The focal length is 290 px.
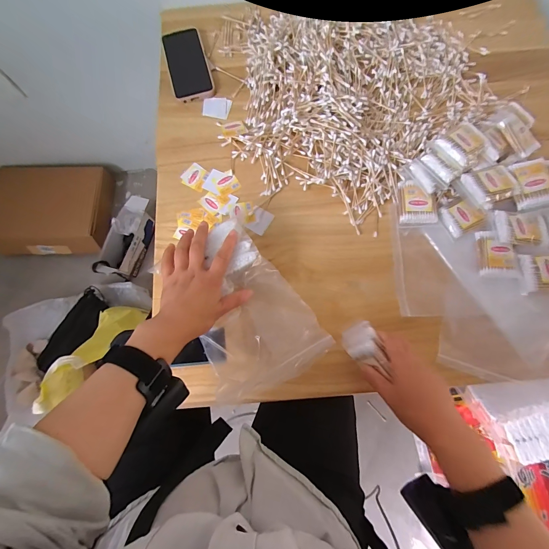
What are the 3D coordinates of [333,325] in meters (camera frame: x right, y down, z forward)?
(0.087, 0.076, 0.432)

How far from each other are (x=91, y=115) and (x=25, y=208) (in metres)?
0.411

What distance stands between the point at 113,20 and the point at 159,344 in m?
1.180

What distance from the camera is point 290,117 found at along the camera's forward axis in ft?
1.648

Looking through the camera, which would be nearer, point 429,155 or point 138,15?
point 429,155

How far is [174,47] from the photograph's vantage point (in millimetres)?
584

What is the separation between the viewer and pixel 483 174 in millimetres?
463

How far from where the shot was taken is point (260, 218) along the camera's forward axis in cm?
49.3

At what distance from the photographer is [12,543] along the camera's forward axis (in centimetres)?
18.1

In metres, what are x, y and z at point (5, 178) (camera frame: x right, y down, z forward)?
(-0.943, -0.338, 1.029)

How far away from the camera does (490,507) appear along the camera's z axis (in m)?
0.276

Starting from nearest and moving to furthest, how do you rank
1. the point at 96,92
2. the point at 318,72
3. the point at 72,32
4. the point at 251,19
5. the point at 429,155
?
the point at 429,155 < the point at 318,72 < the point at 251,19 < the point at 72,32 < the point at 96,92

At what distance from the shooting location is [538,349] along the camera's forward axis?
0.427 meters

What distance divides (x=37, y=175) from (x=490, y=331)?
4.591ft

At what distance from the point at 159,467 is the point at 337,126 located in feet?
1.992

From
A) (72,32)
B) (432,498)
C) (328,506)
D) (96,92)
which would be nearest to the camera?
(432,498)

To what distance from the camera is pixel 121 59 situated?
101.3 centimetres

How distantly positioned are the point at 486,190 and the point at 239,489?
0.528 m

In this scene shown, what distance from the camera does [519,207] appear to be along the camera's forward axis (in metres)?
0.464

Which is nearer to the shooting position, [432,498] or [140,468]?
[432,498]

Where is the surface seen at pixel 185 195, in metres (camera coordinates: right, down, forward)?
(-0.155, -0.138, 0.511)

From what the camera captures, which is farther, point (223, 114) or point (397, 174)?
point (223, 114)

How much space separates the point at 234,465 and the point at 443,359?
1.052 ft
